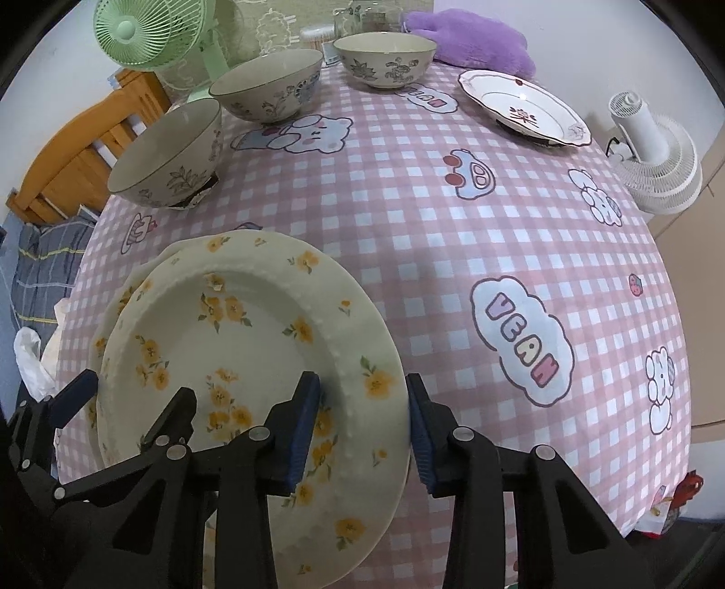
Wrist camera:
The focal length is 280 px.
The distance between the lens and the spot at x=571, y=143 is 0.184 meters.
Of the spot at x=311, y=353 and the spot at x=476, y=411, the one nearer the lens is the spot at x=311, y=353.
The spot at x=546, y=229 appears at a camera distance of 0.185 meters.
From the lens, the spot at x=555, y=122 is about 0.233 meters away.
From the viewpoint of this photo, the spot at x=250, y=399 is 0.128 meters away.
